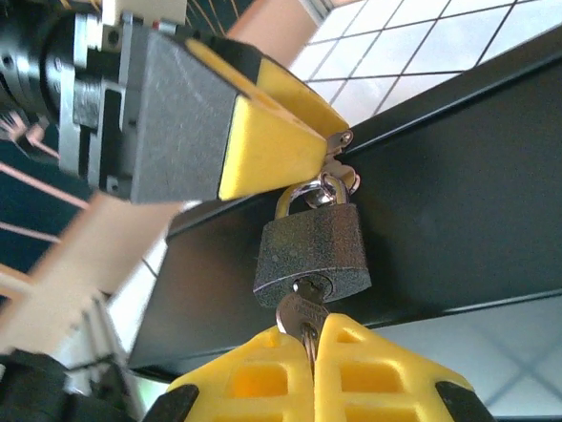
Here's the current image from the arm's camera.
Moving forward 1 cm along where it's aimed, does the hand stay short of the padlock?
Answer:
yes
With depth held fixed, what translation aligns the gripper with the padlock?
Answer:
right: 0.1 cm; up: 1.4 cm
